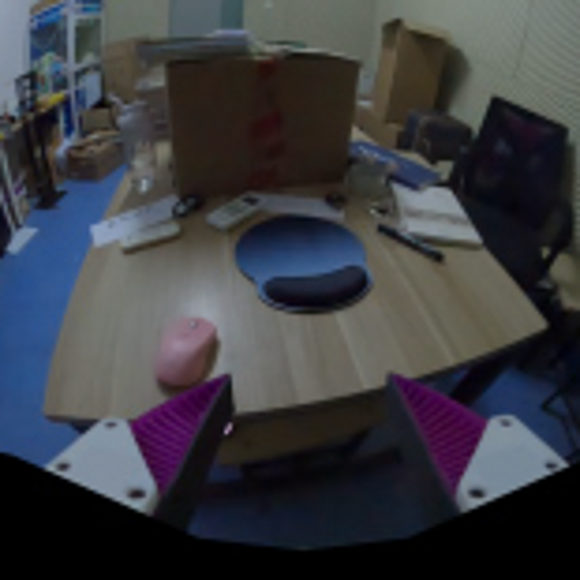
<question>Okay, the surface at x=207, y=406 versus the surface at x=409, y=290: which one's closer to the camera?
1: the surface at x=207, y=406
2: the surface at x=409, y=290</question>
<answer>1</answer>
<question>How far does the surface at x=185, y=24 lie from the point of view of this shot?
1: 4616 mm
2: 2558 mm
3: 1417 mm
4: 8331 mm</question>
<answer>2</answer>
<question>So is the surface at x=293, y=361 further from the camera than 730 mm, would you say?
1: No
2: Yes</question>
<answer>1</answer>
